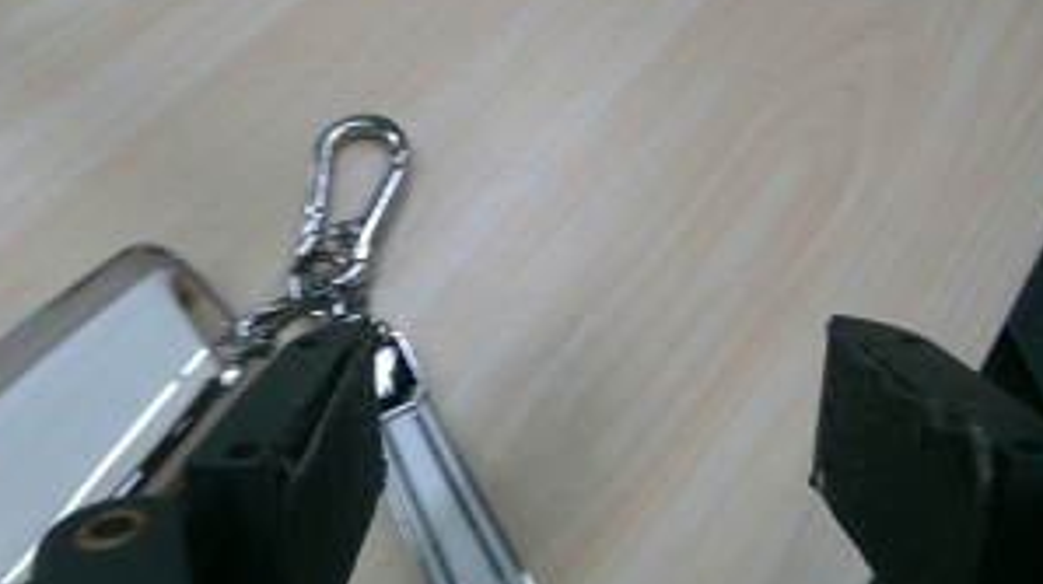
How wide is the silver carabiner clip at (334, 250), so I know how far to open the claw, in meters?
0.017 m

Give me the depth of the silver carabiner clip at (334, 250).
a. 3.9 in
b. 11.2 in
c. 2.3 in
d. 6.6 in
d

